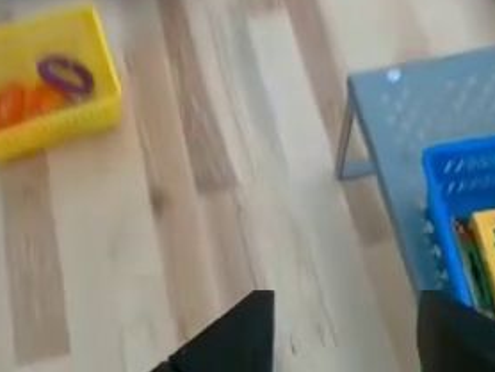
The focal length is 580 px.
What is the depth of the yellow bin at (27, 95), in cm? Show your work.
Physical size: about 12.1 cm
Edges: (7, 24), (43, 147)
Size in pixels = sqrt((43 - 7)^2 + (147 - 24)^2) = 128 px
Depth = focal length * physical size / size in pixels = 580 * 12.1 / 128 = 54.8 cm
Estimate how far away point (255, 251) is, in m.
0.517
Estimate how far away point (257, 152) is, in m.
0.552
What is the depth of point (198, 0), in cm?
61.6
